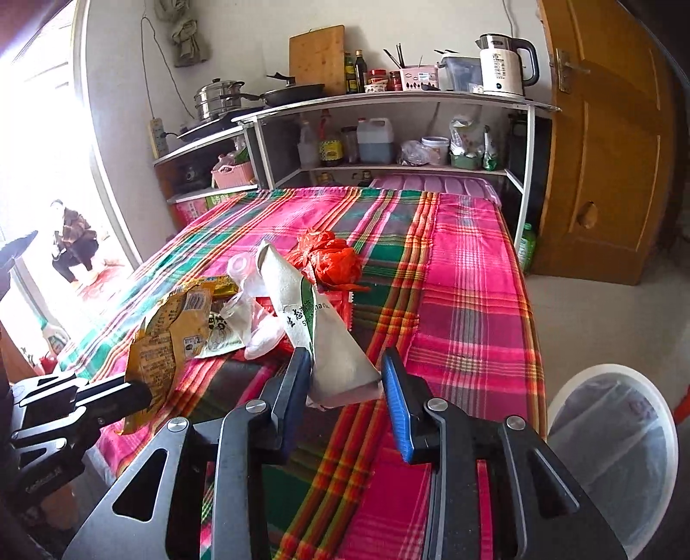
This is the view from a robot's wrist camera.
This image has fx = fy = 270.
Quick one: depth of pixel (309, 430)?
15 cm
between the yellow bag at (168, 340) and the crumpled red plastic bag at (332, 258) which is further from camera
The crumpled red plastic bag
Work out how far pixel (164, 170) is from the camera's viewpoint.
111 cm
what is distance of pixel (300, 189) to the camera
53 cm
How much is the distance from the crumpled red plastic bag at (332, 258) to the yellow bag at (168, 340)?
14 cm
Let me know the depth of pixel (505, 378).
16 cm
camera to pixel (504, 136) distance pls
91 cm
distance camera pixel (249, 228)
43 cm
